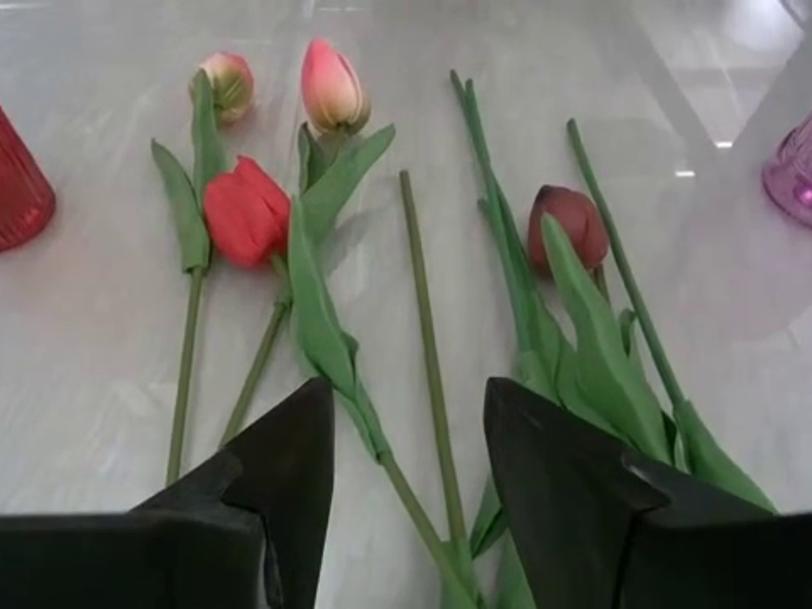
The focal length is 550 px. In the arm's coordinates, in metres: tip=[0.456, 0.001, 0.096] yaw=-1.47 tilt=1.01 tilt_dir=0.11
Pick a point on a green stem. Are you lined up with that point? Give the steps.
Green stem: pixel (660, 357)
Going straight down, the gripper lands at: (393, 536)
Gap right in the image ≈ 0.106 m
Gap up in the image ≈ 0.066 m
Image right, in the arm's axes = (cos(yaw), sin(yaw)) = (cos(-1.47), sin(-1.47)) = (0.101, -0.995)
Image up, in the arm's axes = (-sin(yaw), cos(yaw)) = (0.995, 0.101)
Move = gap right · image right + gap up · image up = 0.106 · (0.101, -0.995) + 0.066 · (0.995, 0.101) = (0.076, -0.099) m
New position = tip + move = (0.456, 0.001) + (0.076, -0.099) = (0.532, -0.098) m
Distance to move = √(0.076² + (-0.099)²) = 0.125 m
Lined up (within 0.02 m)? 0.125 ≥ 0.02, so no
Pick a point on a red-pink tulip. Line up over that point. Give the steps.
Red-pink tulip: pixel (246, 202)
Going straight down, the gripper lands at: (393, 536)
Gap right in the image ≈ -0.060 m
Gap up in the image ≈ 0.128 m
Image right, in the arm's axes = (cos(yaw), sin(yaw)) = (cos(-1.47), sin(-1.47)) = (0.101, -0.995)
Image up, in the arm's axes = (-sin(yaw), cos(yaw)) = (0.995, 0.101)
Move = gap right · image right + gap up · image up = -0.060 · (0.101, -0.995) + 0.128 · (0.995, 0.101) = (0.121, 0.073) m
New position = tip + move = (0.456, 0.001) + (0.121, 0.073) = (0.577, 0.074) m
Distance to move = √(0.121² + 0.073²) = 0.141 m
Lined up before moving (within 0.02 m)? 0.141 ≥ 0.02, so no
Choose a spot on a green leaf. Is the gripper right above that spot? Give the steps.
Green leaf: pixel (193, 239)
Going straight down, the gripper lands at: (393, 536)
Gap right in the image ≈ -0.087 m
Gap up in the image ≈ 0.125 m
Image right, in the arm's axes = (cos(yaw), sin(yaw)) = (cos(-1.47), sin(-1.47)) = (0.101, -0.995)
Image up, in the arm's axes = (-sin(yaw), cos(yaw)) = (0.995, 0.101)
Move = gap right · image right + gap up · image up = -0.087 · (0.101, -0.995) + 0.125 · (0.995, 0.101) = (0.116, 0.099) m
New position = tip + move = (0.456, 0.001) + (0.116, 0.099) = (0.572, 0.100) m
Distance to move = √(0.116² + 0.099²) = 0.153 m
Lined up (within 0.02 m)? 0.153 ≥ 0.02, so no
